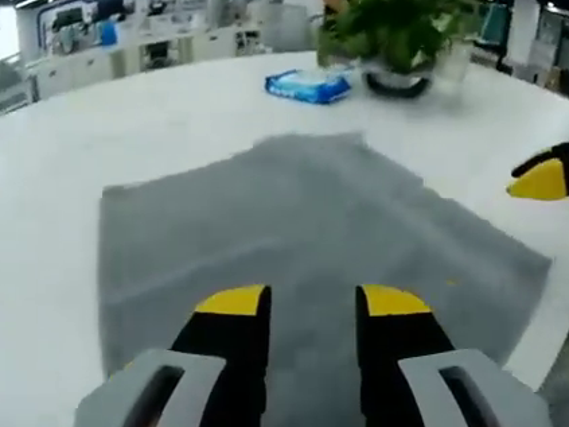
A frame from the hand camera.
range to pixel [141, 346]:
6.3 in
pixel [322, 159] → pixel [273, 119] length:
6.8 in
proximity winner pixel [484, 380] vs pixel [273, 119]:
pixel [484, 380]
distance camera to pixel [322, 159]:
13.6 in
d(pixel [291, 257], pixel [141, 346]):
5.2 in
